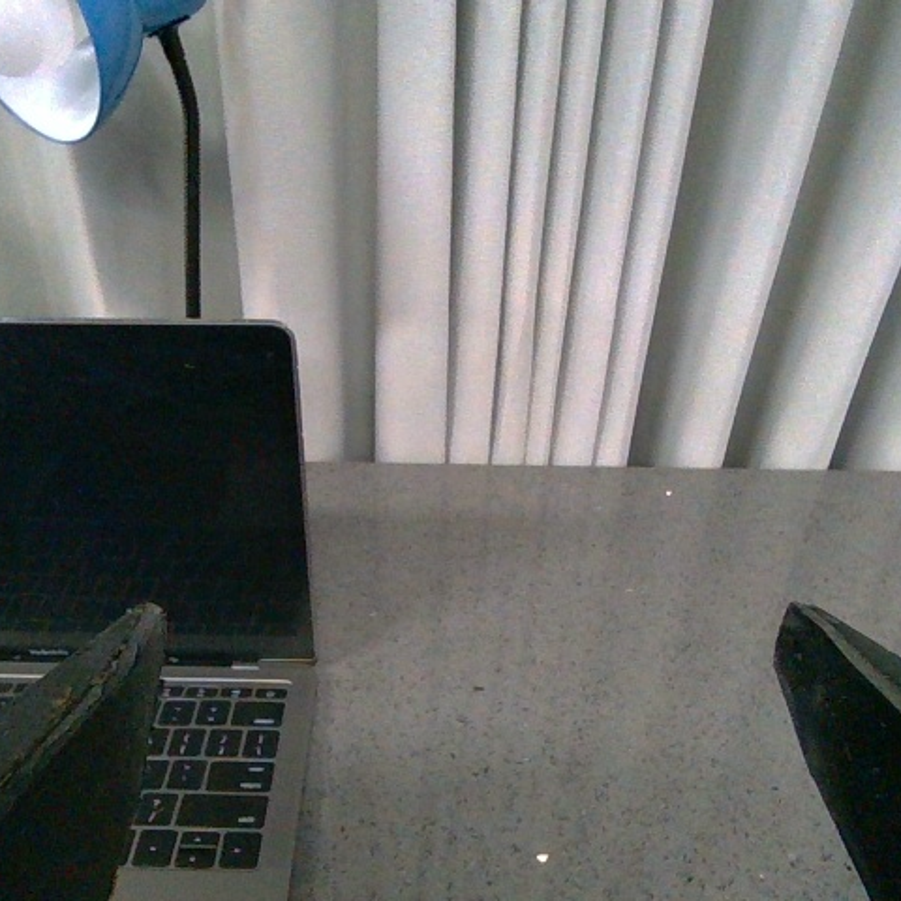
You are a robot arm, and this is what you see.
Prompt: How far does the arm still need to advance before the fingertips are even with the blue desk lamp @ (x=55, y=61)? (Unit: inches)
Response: 13.1 inches.

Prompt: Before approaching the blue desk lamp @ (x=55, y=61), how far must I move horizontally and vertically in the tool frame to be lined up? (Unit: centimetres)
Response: It's 17.5 centimetres to the left and 5.7 centimetres up in the gripper's frame.

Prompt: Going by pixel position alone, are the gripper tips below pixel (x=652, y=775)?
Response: No.

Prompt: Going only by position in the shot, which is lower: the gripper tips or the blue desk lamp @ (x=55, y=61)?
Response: In the shot, the gripper tips appear lower than the blue desk lamp @ (x=55, y=61).

